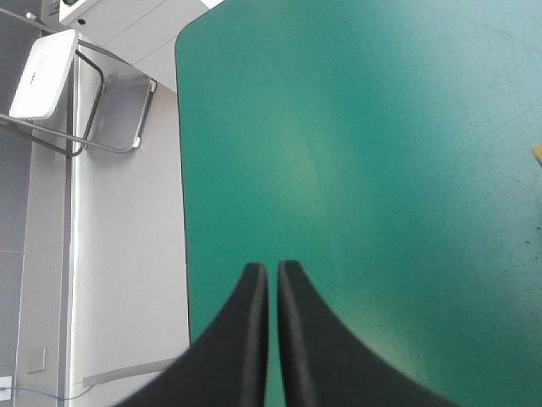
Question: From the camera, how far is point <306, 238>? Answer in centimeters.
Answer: 43.3 cm.

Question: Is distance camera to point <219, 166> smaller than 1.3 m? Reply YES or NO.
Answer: YES.

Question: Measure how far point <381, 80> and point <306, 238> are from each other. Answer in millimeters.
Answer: 183 mm.

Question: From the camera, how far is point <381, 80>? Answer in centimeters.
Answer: 44.3 cm.

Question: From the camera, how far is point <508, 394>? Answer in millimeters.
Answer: 306 mm.

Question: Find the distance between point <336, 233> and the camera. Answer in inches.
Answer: 16.4 in.

